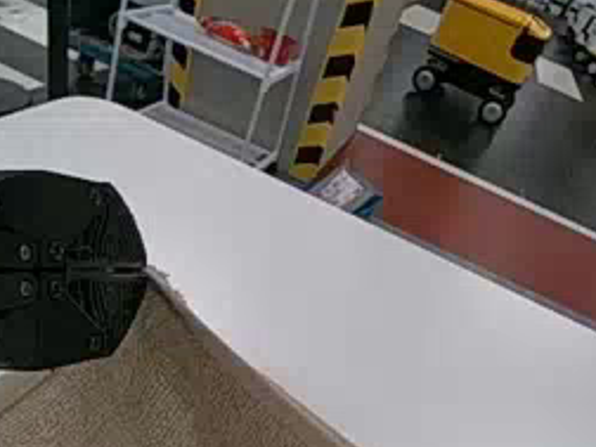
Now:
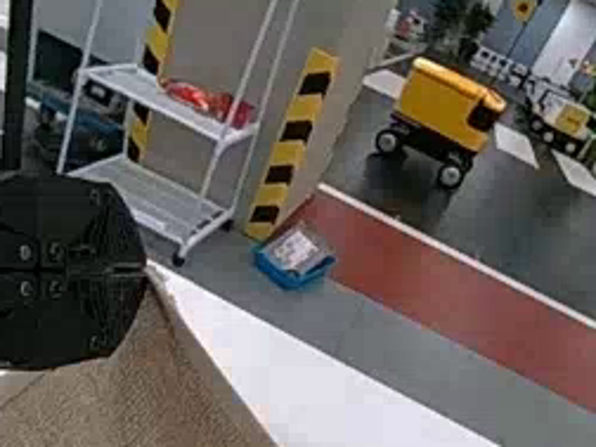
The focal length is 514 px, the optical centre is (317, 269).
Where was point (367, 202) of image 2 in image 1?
[408, 142]
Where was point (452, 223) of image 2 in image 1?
[496, 161]
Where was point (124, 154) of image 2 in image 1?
[164, 101]
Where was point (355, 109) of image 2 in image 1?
[393, 46]
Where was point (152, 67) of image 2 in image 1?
[189, 8]
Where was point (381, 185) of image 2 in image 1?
[420, 125]
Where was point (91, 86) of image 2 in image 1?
[129, 30]
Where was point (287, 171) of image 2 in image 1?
[329, 110]
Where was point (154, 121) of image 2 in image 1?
[194, 64]
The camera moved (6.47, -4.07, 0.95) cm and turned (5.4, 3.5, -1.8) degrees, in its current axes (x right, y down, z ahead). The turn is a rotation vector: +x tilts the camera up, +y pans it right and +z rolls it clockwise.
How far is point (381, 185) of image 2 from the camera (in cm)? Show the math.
Match in image 1: (420, 125)
Lens distortion: small
Corrected for the turn = (420, 125) rotated by (-5.4, -3.5, 1.8) degrees = (389, 180)
Parallax in x = 389 - 381 = 8 px, too small to triangulate
Depth ≈ 340.8 cm
